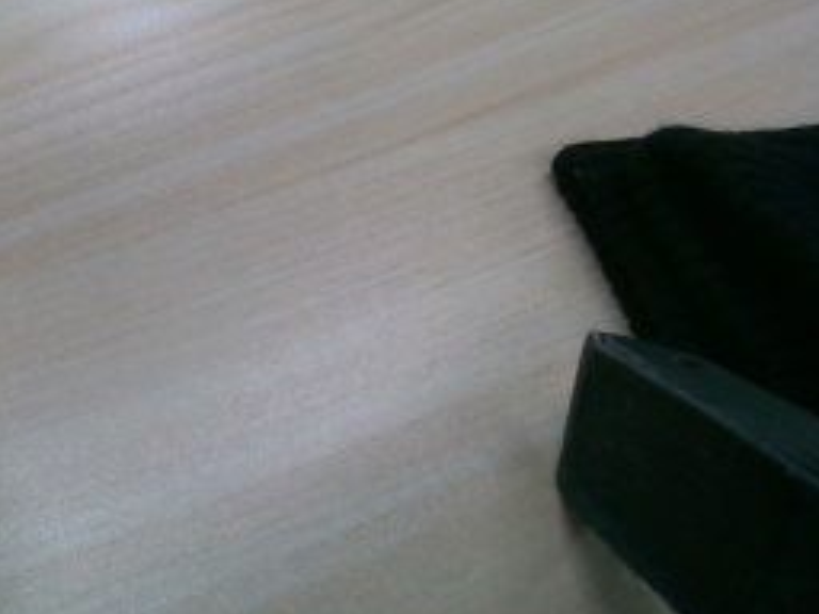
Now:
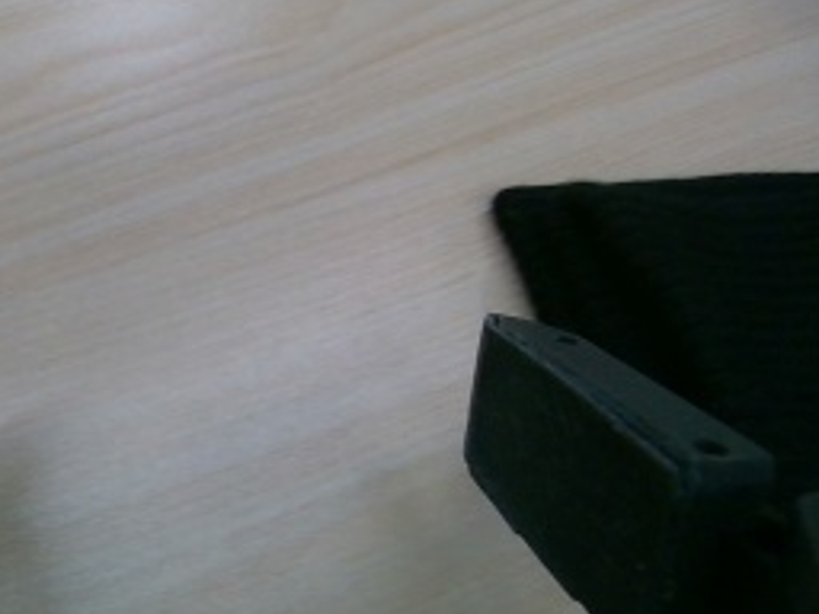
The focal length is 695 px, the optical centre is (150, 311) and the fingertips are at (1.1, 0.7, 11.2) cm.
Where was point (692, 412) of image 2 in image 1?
out of view
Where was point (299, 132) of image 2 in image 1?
[343, 88]
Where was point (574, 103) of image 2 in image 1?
[650, 49]
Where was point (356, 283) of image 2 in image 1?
[417, 254]
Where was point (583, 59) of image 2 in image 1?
[658, 1]
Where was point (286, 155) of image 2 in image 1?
[330, 112]
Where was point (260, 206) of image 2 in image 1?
[305, 169]
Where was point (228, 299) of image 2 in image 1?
[274, 274]
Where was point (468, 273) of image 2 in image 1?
[538, 244]
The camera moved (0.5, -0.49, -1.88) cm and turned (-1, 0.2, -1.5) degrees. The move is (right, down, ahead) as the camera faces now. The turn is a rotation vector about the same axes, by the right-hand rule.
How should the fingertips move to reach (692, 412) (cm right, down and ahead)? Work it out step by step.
In image 1: out of view, so can't triangulate
Depth ≈ 6.9 cm
Right of the camera = (x − centre x) × depth / focal length = (692 − 150) × 6.9 / 695 = 5.4 cm
Down from the camera = (y − centre y) × depth / focal length = (412 − 311) × 6.9 / 695 = 1.0 cm
From the fingertips = (right, down, depth) − fingertips = (5.4, 1.0, 6.9) − (1.1, 0.7, 11.2) = (4.3, 0.3, -4.3) cm
Would closing now pinch that exact spot? maybe
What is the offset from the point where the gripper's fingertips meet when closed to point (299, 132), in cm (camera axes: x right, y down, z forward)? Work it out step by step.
In image 1: (343, 88)
Lens distortion: small
With the camera's turn undone = (343, 88) rotated by (1, -0.2, 1.5) degrees = (347, 80)
Parallax in y = 80 − 132 = -52 px
Pixels from centre = 80 − 311 = -231 px
Depth = (focal length × move down − pixels from centre × move ahead) / parallax = (695 × (-0.49) − (-231) × (-1.88)) / (-52) = (-340.55 − 434.28) / (-52) = -774.83 / (-52) = 14.9 cm
Right of the camera = (x − centre x) × depth / focal length = (299 − 150) × 14.9 / 695 = 3.2 cm
Down from the camera = (y − centre y) × depth / focal length = (132 − 311) × 14.9 / 695 = -3.8 cm
From the fingertips = (right, down, depth) − fingertips = (3.2, -3.8, 14.9) − (1.1, 0.7, 11.2) = (2.1, -4.5, 3.7) cm
Would closing now pinch that exact spot? no
